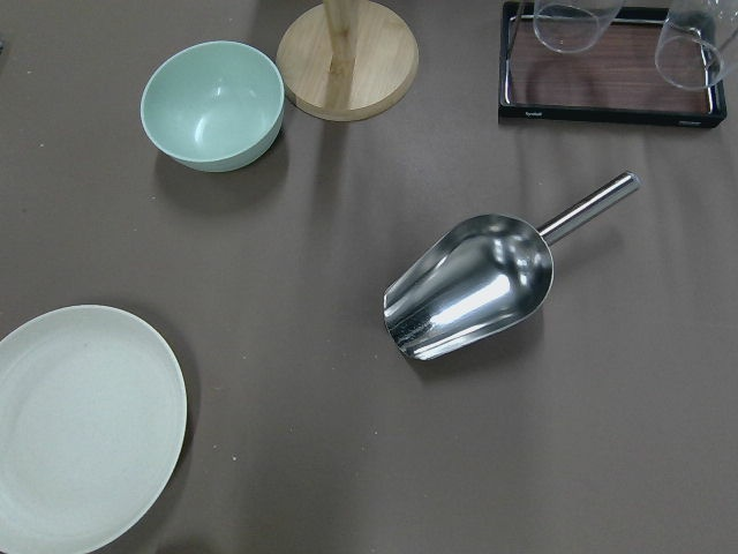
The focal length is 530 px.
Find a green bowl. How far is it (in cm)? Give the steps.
Position in the image: (213, 98)
Edges: (141, 106), (283, 106)
Size in pixels = 283 − 141 = 142 px
Real size ≈ 13.1 cm
Depth = focal length × real size ÷ size in pixels = 530 × 13.1 ÷ 142 = 48.9 cm
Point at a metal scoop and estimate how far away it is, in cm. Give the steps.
Position in the image: (486, 276)
Edges: (495, 215), (538, 306)
Size in pixels = √((538 − 495)² + (306 − 215)²) = 101 px
Real size ≈ 8.4 cm
Depth = focal length × real size ÷ size in pixels = 530 × 8.4 ÷ 101 = 44.1 cm
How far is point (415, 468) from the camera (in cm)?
42.7
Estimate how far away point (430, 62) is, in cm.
56.1
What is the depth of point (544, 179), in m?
0.506
